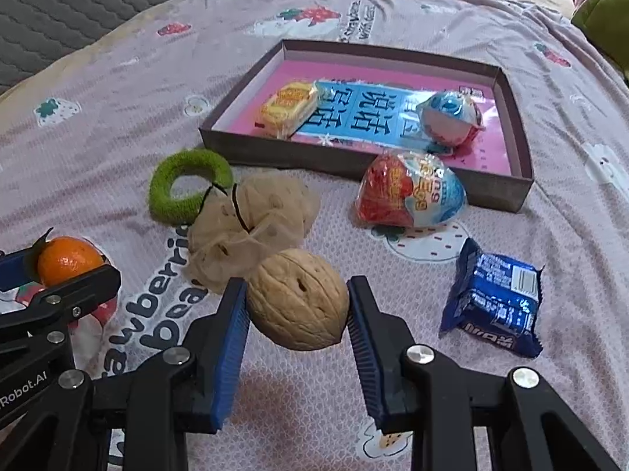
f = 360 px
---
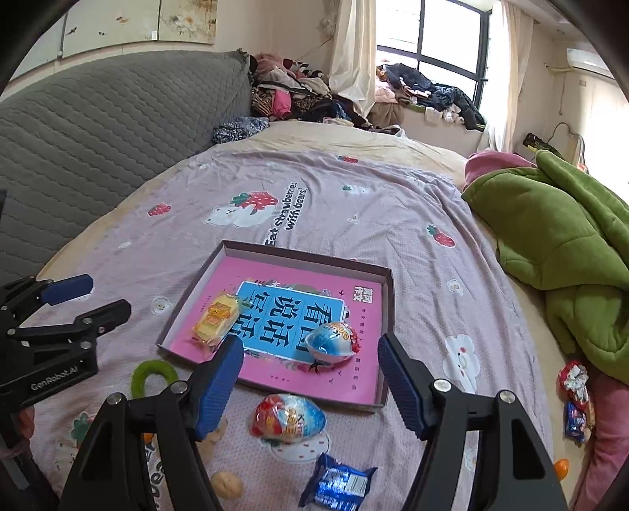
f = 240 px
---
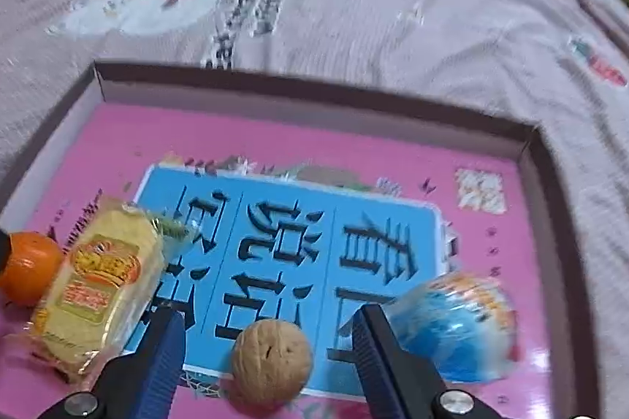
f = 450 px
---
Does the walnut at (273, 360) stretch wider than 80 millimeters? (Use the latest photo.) No
